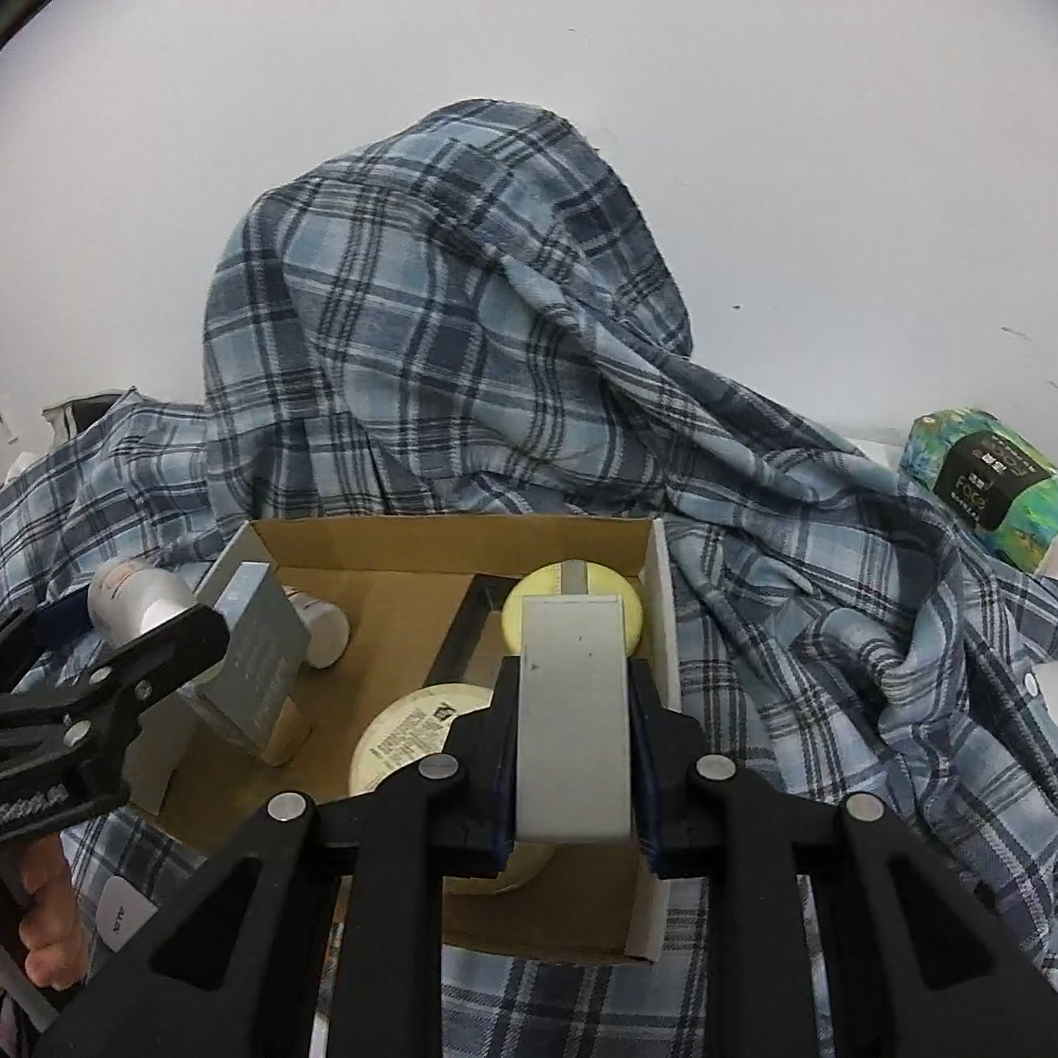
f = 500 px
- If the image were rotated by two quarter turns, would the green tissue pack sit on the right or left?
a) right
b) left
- b
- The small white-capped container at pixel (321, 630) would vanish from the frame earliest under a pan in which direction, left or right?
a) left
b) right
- b
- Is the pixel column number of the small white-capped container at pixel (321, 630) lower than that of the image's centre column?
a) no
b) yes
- b
